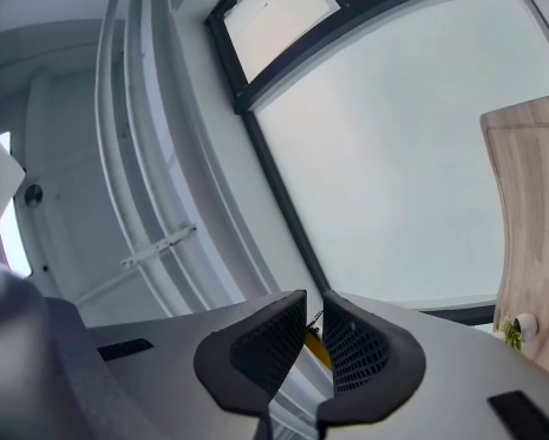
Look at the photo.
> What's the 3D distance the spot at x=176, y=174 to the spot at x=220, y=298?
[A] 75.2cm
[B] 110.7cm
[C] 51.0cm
[A]
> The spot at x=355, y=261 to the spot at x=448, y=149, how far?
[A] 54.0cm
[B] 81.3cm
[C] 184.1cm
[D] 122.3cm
[B]
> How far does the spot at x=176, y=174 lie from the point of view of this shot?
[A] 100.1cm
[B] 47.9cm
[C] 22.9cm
[A]
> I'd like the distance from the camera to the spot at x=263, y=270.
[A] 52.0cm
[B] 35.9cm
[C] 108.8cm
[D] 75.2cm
[C]
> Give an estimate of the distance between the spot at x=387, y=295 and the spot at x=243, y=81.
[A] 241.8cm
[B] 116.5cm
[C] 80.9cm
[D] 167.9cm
[D]
